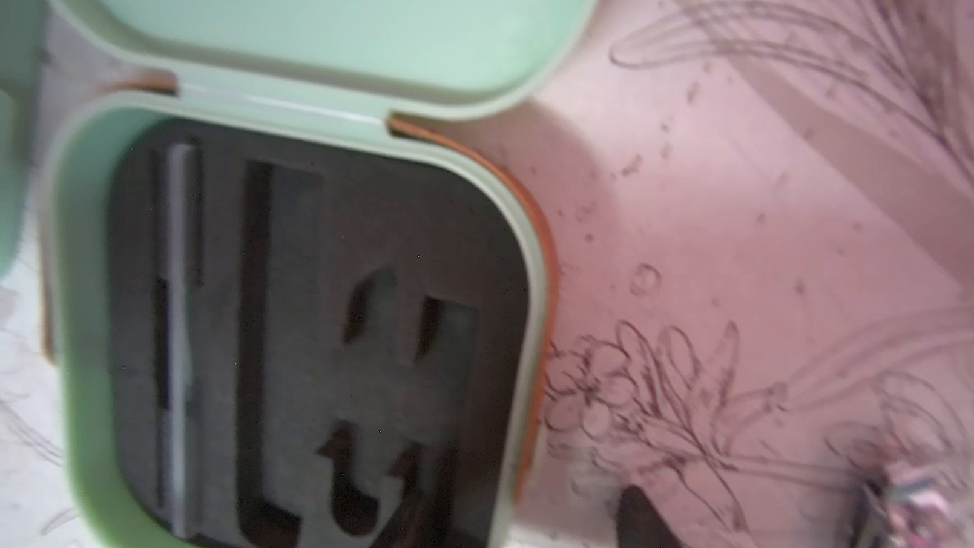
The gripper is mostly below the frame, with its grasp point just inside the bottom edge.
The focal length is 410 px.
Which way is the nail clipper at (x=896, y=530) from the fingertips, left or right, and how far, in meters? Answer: right by 0.076 meters
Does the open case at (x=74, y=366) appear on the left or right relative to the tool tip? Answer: left
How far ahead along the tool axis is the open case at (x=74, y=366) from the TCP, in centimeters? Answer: approximately 1.2 centimeters
